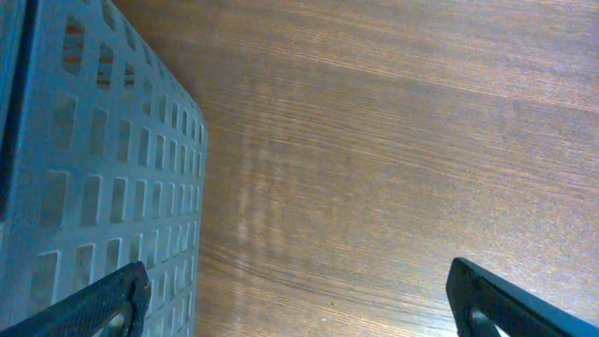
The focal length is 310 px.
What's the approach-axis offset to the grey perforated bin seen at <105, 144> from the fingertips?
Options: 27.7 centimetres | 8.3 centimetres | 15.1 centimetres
8.3 centimetres
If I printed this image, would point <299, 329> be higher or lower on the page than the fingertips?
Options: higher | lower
lower
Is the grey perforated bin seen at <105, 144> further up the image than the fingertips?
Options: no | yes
yes
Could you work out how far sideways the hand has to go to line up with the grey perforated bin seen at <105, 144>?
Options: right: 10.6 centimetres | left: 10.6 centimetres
left: 10.6 centimetres
